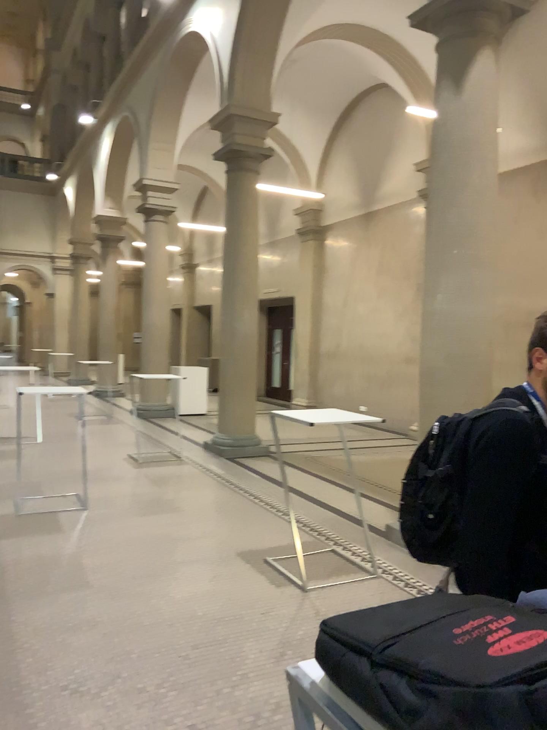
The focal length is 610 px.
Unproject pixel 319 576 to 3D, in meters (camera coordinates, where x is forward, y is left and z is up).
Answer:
(4.11, -0.32, -1.48)

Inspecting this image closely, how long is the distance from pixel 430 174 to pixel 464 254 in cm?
67

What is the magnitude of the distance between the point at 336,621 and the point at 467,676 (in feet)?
0.91

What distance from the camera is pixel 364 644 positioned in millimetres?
846

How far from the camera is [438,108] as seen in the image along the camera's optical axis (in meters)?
4.63

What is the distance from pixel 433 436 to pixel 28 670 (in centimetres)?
233

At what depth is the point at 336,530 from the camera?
4.74 m

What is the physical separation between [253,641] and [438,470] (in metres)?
1.98

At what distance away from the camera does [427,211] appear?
4.65 metres

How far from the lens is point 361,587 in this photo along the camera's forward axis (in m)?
3.93

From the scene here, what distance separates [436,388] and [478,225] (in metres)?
1.26

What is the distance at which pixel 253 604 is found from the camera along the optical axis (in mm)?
3662

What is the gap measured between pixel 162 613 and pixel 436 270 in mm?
3035

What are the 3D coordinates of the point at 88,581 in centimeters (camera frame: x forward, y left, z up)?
(390, 118, -144)

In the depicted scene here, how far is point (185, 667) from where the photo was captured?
2.95 metres

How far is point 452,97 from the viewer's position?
4.57m

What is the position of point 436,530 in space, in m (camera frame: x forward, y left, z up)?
(1.72, -0.46, -0.49)

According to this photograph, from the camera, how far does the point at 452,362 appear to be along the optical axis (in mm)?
4586
